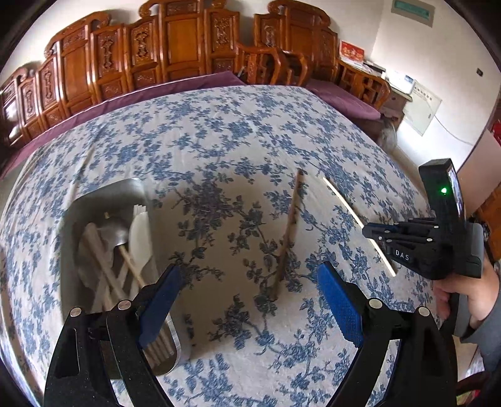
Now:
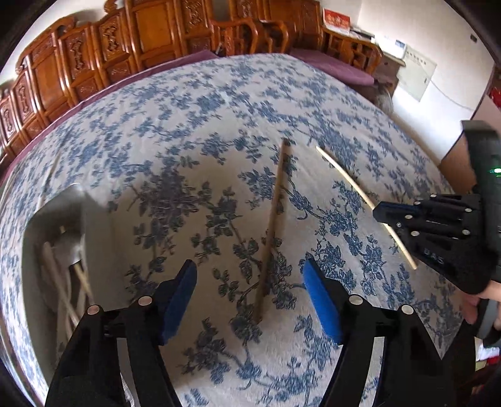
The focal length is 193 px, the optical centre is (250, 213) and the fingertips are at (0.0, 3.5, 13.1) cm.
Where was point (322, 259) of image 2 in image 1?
[321, 259]
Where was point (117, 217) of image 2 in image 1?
[162, 213]
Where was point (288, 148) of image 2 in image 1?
[302, 177]
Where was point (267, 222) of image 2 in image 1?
[284, 229]
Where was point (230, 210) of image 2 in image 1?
[257, 219]
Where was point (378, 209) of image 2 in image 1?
[365, 228]
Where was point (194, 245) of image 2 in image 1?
[230, 241]
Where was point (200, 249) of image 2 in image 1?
[234, 243]
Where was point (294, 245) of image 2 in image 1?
[302, 248]
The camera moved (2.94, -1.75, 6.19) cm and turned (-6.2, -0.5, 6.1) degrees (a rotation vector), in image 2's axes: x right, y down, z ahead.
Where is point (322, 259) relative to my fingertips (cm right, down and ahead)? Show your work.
In image 1: (321, 259)
Lens distortion: small
Without the rotation = (321, 259) rotated by (6.2, 0.5, -6.1) degrees = (325, 230)
Shift in y = 230 - 259 = -29 px
Pixels from centre = 230 - 213 = 17 px
Depth = (focal length * move down - pixels from centre * move ahead) / shift = (193 * (-1.75) - 17 * 6.19) / (-29) = (-337.75 - 105.23) / (-29) = -442.98 / (-29) = 15.3 cm
Right of the camera: about 6.1 cm
Down from the camera: about 3.9 cm
From the fingertips = (right, down, depth) - fingertips = (6.1, 3.9, 15.3) - (0.0, 3.5, 13.1) = (6.1, 0.4, 2.2) cm
Is that point where the fingertips would close? no
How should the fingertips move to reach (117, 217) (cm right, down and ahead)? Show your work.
In image 1: (162, 213)
Lens distortion: too large to triangulate
Estimated depth: about 17.1 cm
Right of the camera: about -14.2 cm
Down from the camera: about 0.5 cm
From the fingertips = (right, down, depth) - fingertips = (-14.2, 0.5, 17.1) - (0.0, 3.5, 13.1) = (-14.2, -3.0, 4.0) cm
Is that point where the fingertips would close? no
